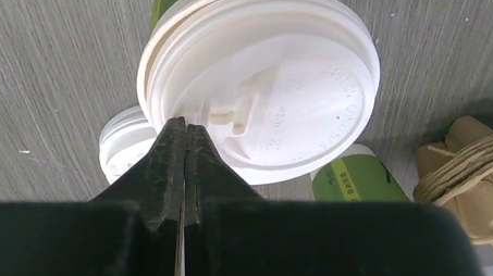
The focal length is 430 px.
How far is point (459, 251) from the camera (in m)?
0.032
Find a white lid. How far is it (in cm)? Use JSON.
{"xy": [272, 66], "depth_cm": 13.6}
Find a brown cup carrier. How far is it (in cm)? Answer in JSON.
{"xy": [480, 173], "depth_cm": 31.1}
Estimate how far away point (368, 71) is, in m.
0.144
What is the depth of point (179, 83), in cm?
14.1
